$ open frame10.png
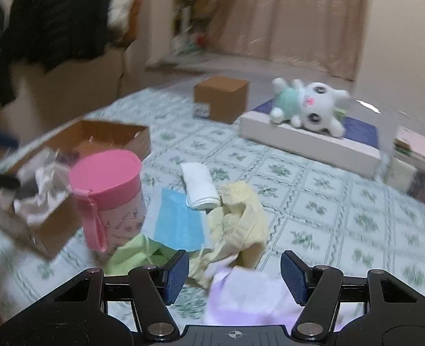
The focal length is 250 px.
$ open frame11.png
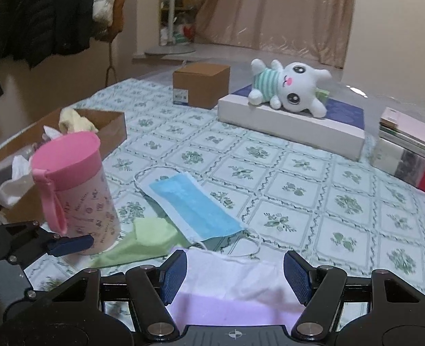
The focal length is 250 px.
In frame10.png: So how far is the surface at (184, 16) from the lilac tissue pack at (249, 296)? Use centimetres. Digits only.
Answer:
192.8
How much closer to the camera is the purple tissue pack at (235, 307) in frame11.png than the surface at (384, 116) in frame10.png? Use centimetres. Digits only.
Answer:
77.1
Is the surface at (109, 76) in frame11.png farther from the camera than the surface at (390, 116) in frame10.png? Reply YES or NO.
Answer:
YES.
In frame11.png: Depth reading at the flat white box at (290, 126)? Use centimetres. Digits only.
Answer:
54.9
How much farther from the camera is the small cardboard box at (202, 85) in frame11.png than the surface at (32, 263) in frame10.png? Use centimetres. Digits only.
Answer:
37.4
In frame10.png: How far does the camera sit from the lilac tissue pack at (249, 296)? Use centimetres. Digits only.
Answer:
21.0
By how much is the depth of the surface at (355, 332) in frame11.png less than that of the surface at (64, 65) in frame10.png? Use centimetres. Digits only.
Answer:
130.6
